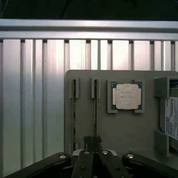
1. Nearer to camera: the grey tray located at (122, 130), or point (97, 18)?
the grey tray located at (122, 130)
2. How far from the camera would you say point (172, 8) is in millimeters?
around 1149 mm
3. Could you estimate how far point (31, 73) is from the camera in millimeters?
around 264 mm
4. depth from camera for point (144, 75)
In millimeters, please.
around 267 mm
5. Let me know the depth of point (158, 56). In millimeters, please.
around 277 mm
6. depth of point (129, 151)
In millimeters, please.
around 262 mm
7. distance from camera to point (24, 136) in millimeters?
around 260 mm
